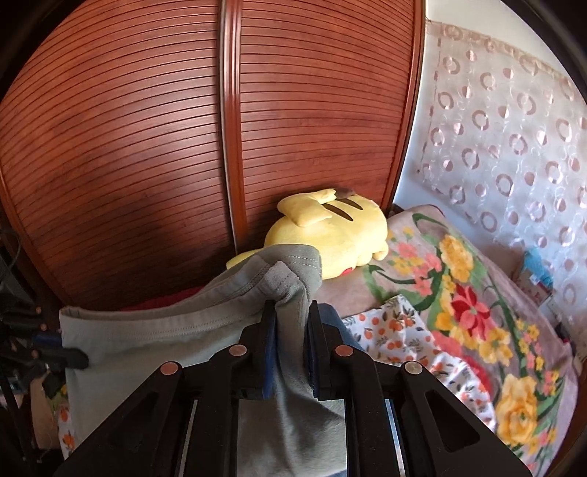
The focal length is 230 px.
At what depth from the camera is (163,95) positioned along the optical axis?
0.376 m

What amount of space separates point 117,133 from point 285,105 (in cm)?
43.4

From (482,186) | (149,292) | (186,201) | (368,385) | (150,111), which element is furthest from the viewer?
(482,186)

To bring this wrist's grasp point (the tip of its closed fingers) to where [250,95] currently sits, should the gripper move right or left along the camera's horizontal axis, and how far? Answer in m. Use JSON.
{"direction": "left", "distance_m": 0.101}

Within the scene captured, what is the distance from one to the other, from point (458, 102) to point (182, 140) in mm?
1777

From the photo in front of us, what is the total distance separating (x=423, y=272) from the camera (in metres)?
0.671

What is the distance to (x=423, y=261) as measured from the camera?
70.0 cm

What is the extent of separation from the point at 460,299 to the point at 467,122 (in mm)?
1364

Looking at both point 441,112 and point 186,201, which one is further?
point 441,112

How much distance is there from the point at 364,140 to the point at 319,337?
0.820 meters

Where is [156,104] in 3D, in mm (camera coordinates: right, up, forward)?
(-311, 345, 378)

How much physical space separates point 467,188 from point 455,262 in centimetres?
101.1

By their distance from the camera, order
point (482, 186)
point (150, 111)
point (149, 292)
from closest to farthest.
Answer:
point (150, 111) → point (149, 292) → point (482, 186)

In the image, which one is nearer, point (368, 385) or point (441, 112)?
point (368, 385)

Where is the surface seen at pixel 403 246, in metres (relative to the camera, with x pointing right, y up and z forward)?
(0.395, 0.026, 0.736)

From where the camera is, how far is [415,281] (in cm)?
64.9

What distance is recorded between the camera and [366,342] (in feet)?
1.712

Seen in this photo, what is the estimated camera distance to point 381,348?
50.2 centimetres

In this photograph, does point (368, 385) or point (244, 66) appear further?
point (244, 66)

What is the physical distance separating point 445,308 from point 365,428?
0.719 m

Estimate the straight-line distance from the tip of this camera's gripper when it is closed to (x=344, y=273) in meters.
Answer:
0.528

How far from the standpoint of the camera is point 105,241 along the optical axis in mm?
512

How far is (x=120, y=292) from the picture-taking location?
63.9 centimetres

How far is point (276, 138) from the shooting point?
22.79 inches

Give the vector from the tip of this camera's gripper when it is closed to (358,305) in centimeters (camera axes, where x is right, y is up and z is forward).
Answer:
(17.9, -10.2, 45.5)

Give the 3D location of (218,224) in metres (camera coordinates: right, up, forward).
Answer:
(-0.232, 0.094, 0.707)

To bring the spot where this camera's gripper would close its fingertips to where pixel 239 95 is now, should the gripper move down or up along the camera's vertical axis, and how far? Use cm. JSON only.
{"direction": "up", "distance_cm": 41.7}
